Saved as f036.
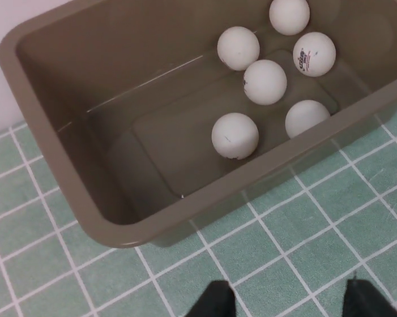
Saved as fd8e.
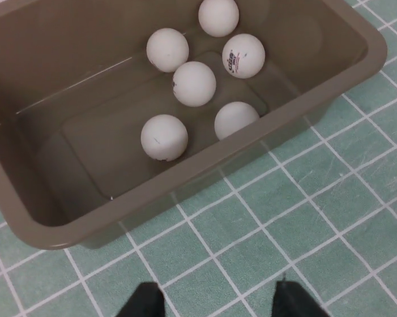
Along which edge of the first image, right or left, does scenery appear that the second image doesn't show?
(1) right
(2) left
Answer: (2)
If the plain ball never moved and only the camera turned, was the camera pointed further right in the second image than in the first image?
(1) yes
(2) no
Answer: (1)
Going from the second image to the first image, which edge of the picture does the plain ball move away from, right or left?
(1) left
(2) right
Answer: (1)
